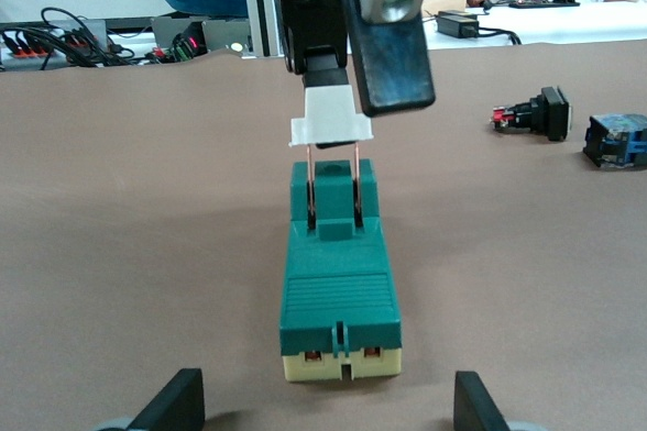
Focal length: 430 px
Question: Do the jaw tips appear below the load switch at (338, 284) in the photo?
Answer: Yes.

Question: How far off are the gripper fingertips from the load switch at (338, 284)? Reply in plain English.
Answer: The load switch at (338, 284) lies roughly 43 mm from the fingertips.

